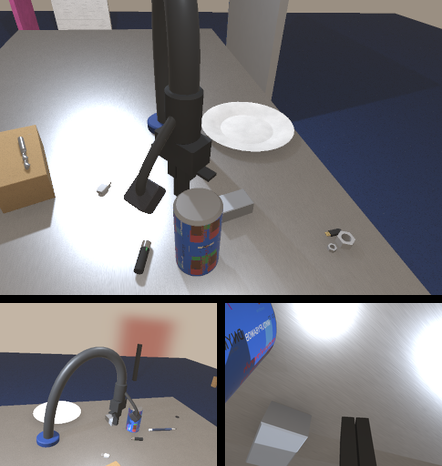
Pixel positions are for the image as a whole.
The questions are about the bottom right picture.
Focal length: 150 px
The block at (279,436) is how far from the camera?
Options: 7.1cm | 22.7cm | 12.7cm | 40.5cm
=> 12.7cm
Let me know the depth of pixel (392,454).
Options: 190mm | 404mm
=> 190mm
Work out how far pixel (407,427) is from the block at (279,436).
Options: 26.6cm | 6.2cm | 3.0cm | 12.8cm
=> 12.8cm
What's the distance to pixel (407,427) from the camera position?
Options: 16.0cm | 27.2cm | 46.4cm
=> 16.0cm
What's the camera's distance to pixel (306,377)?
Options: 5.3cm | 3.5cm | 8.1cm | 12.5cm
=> 12.5cm
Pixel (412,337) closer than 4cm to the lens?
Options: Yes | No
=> No
